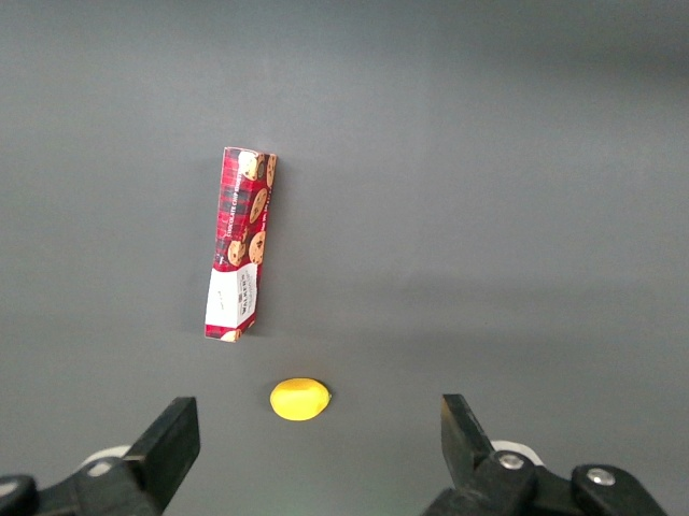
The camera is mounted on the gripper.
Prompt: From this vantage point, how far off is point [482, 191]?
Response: approximately 55.2 centimetres

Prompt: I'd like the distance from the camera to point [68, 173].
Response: approximately 53.8 centimetres

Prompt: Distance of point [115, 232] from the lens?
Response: approximately 55.4 centimetres

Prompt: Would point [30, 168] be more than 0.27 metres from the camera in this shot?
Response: yes

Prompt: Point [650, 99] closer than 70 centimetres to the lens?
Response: yes

